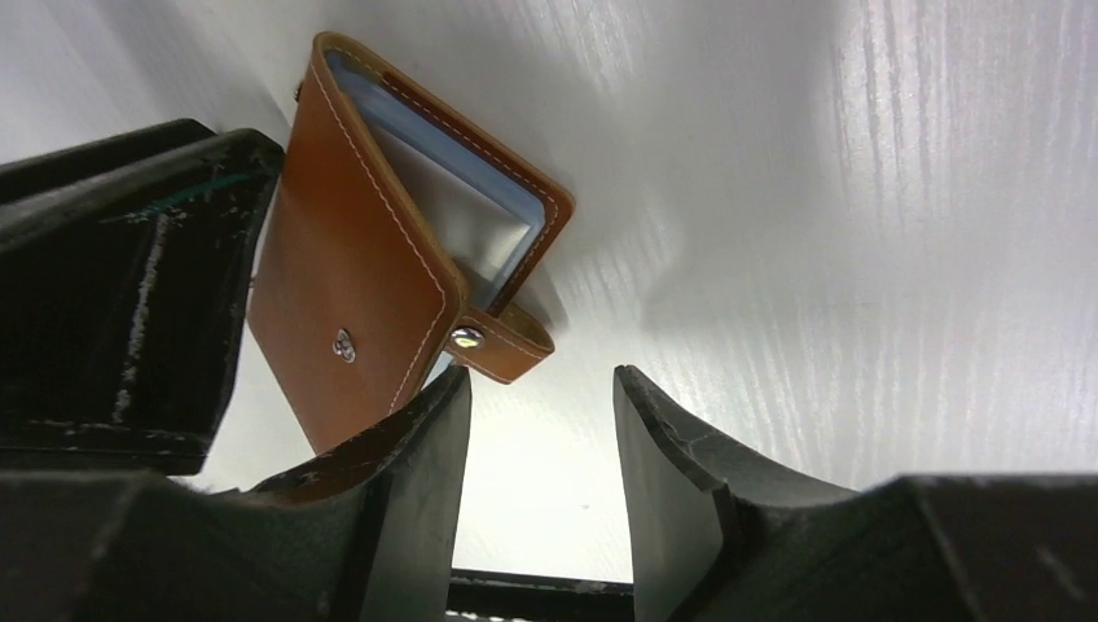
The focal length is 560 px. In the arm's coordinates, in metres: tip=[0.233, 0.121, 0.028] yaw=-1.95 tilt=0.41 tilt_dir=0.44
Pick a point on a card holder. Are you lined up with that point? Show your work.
Card holder: pixel (402, 255)
Where the gripper would land: (565, 324)
Offset right in the picture ≈ -0.022 m
Offset up in the picture ≈ 0.044 m
Picture right, in the arm's axes = (cos(yaw), sin(yaw)) = (cos(-1.95), sin(-1.95)) = (-0.370, -0.929)
Picture up, in the arm's axes = (-sin(yaw), cos(yaw)) = (0.929, -0.370)
Move = offset right × picture right + offset up × picture up = -0.022 × (-0.370, -0.929) + 0.044 × (0.929, -0.370) = (0.049, 0.004) m
Target = tip + move = (0.233, 0.121) + (0.049, 0.004) = (0.282, 0.125) m
Distance to move = √(0.049² + 0.004²) = 0.049 m
Lined up (within 0.02 m)? 0.049 ≥ 0.02, so no
